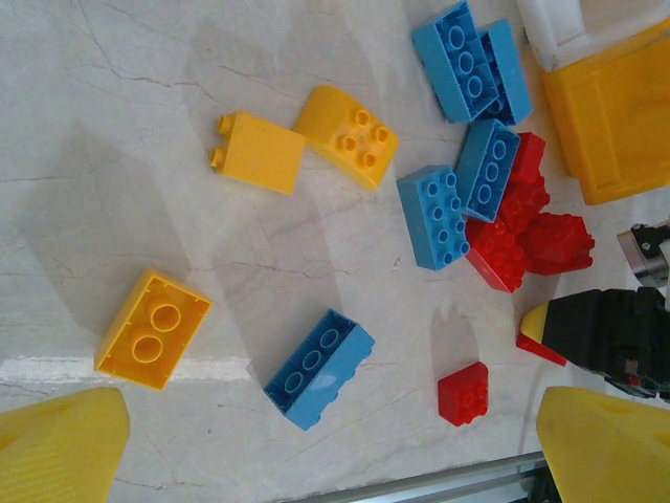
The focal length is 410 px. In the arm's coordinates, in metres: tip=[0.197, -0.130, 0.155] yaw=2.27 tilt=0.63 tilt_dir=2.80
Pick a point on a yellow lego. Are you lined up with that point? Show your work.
Yellow lego: pixel (340, 130)
Where the gripper would land if lowered straight down: (195, 296)
Gap right in the image: about 0.080 m
Gap up in the image: about 0.080 m
Image right, in the arm's axes = (cos(yaw), sin(yaw)) = (cos(2.27), sin(2.27)) = (-0.644, 0.765)
Image up, in the arm's axes = (-sin(yaw), cos(yaw)) = (-0.765, -0.644)
Move = gap right * image right + gap up * image up = 0.080 * (-0.644, 0.765) + 0.080 * (-0.765, -0.644) = (-0.113, 0.010) m
New position = tip + move = (0.197, -0.130) + (-0.113, 0.010) = (0.084, -0.120) m
Distance to move = sqrt((-0.113)^2 + 0.010^2) = 0.113 m
Lined up (within 0.02 m)? 0.113 >= 0.02, so no
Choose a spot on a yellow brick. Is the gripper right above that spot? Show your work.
Yellow brick: pixel (262, 154)
Where the gripper would land if lowered straight down: (195, 296)
Gap right in the image: about 0.038 m
Gap up in the image: about 0.066 m
Image right, in the arm's axes = (cos(yaw), sin(yaw)) = (cos(2.27), sin(2.27)) = (-0.644, 0.765)
Image up, in the arm's axes = (-sin(yaw), cos(yaw)) = (-0.765, -0.644)
Move = gap right * image right + gap up * image up = 0.038 * (-0.644, 0.765) + 0.066 * (-0.765, -0.644) = (-0.075, -0.013) m
New position = tip + move = (0.197, -0.130) + (-0.075, -0.013) = (0.122, -0.143) m
Distance to move = sqrt((-0.075)^2 + (-0.013)^2) = 0.076 m
Lined up (within 0.02 m)? 0.076 >= 0.02, so no
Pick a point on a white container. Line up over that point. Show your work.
White container: pixel (568, 30)
Where the gripper would land if lowered straight down: (195, 296)
Gap right in the image: about 0.249 m
Gap up in the image: about 0.154 m
Image right, in the arm's axes = (cos(yaw), sin(yaw)) = (cos(2.27), sin(2.27)) = (-0.644, 0.765)
Image up, in the arm's axes = (-sin(yaw), cos(yaw)) = (-0.765, -0.644)
Move = gap right * image right + gap up * image up = 0.249 * (-0.644, 0.765) + 0.154 * (-0.765, -0.644) = (-0.278, 0.091) m
New position = tip + move = (0.197, -0.130) + (-0.278, 0.091) = (-0.081, -0.039) m
Distance to move = sqrt((-0.278)^2 + 0.091^2) = 0.293 m
Lined up before moving (within 0.02 m)? 0.293 >= 0.02, so no
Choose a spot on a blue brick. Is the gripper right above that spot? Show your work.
Blue brick: pixel (431, 203)
Where the gripper would land if lowered straight down: (195, 296)
Gap right in the image: about 0.149 m
Gap up in the image: about 0.039 m
Image right, in the arm's axes = (cos(yaw), sin(yaw)) = (cos(2.27), sin(2.27)) = (-0.644, 0.765)
Image up, in the arm's axes = (-sin(yaw), cos(yaw)) = (-0.765, -0.644)
Move = gap right * image right + gap up * image up = 0.149 * (-0.644, 0.765) + 0.039 * (-0.765, -0.644) = (-0.126, 0.089) m
New position = tip + move = (0.197, -0.130) + (-0.126, 0.089) = (0.071, -0.041) m
Distance to move = sqrt((-0.126)^2 + 0.089^2) = 0.154 m
Lined up (within 0.02 m)? 0.154 >= 0.02, so no
